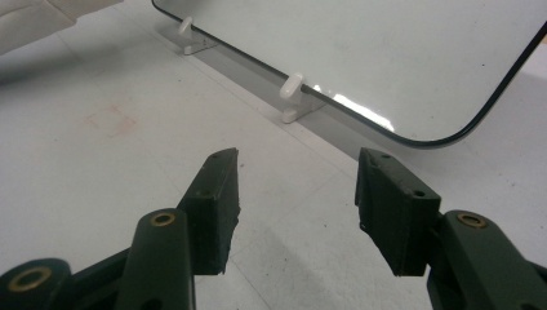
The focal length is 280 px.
Guess how far point column 479, row 98 is from the lens.
Options: 64.7cm | 15.3cm | 31.4cm | 133.2cm
15.3cm
Does point column 102, row 202 fall at a range of less than 40cm from the camera?
Options: Yes | No
Yes
Distance, point column 400, row 185 to point column 479, row 98?
Options: 2.8cm | 11.7cm | 4.5cm | 7.2cm
11.7cm
I'm checking: point column 343, row 225 further than 20cm from the camera?
Options: Yes | No
No
Point column 400, row 185 vs point column 307, row 257, which is nearer the lens?
Options: point column 307, row 257 | point column 400, row 185
point column 400, row 185
